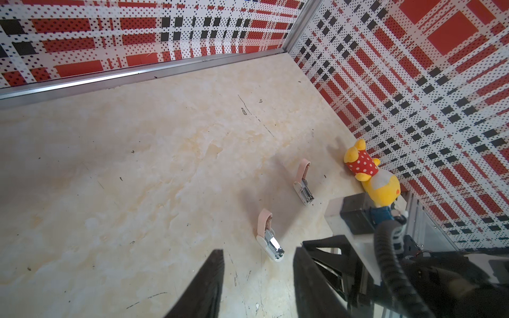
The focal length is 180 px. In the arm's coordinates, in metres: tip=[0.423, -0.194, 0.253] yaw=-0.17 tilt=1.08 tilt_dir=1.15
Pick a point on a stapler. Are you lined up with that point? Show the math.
Stapler: pixel (266, 239)
Going straight down, the gripper lands at: (192, 272)
Offset right in the picture ~ 0.121 m
Offset up in the picture ~ 0.049 m
Picture right, in the arm's axes = (cos(yaw), sin(yaw)) = (cos(-0.17), sin(-0.17)) = (0.986, -0.169)
Picture up, in the arm's axes = (-sin(yaw), cos(yaw)) = (0.169, 0.986)
Move = offset right * picture right + offset up * picture up = 0.121 * (0.986, -0.169) + 0.049 * (0.169, 0.986) = (0.128, 0.028) m
Goal = tip + move = (0.423, -0.194) + (0.128, 0.028) = (0.551, -0.166) m
Distance to move = sqrt(0.128**2 + 0.028**2) = 0.131 m
Lined up (within 0.02 m)? 0.131 >= 0.02, so no
